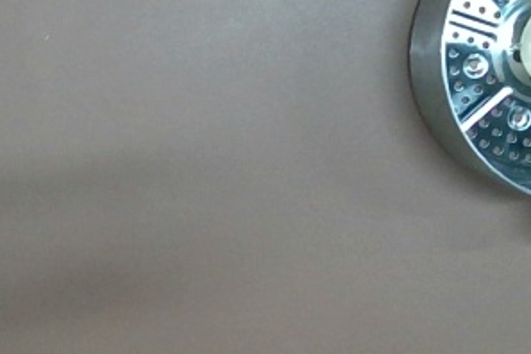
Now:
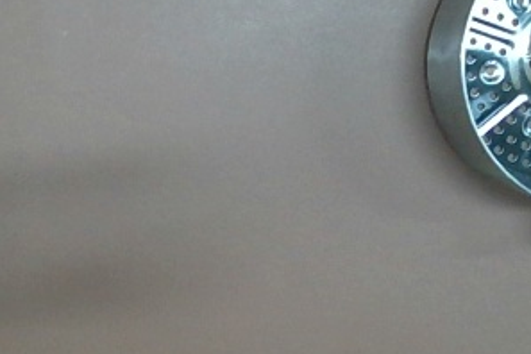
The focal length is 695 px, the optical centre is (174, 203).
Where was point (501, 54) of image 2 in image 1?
[484, 47]
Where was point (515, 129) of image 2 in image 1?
[501, 122]
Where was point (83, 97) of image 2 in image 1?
[67, 100]
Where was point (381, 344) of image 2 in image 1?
[372, 340]
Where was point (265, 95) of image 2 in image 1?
[249, 94]
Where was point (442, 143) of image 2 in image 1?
[428, 138]
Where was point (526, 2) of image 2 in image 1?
out of view
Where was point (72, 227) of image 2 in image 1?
[59, 231]
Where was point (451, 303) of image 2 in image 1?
[441, 297]
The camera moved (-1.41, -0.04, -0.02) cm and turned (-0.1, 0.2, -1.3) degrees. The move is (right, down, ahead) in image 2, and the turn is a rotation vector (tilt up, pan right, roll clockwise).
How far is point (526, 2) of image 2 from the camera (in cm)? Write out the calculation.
Same point in image 1: out of view, so can't triangulate
Depth ≈ 57.5 cm
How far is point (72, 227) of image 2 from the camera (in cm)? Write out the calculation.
Same point in image 1: (59, 231)
Lens distortion: small
With the camera's turn undone = (59, 231) rotated by (0.1, -0.2, 1.3) degrees = (56, 227)
Disparity in x = 56 - 72 = -16 px
Pixels from centre = 56 - 174 = -118 px
Depth = (focal length * move right - pixels from centre * move ahead) / disparity = (695 * (-1.41) - (-118) * (-0.02)) / (-16) = (-979.95 - 2.36) / (-16) = -982.31 / (-16) = 61.4 cm
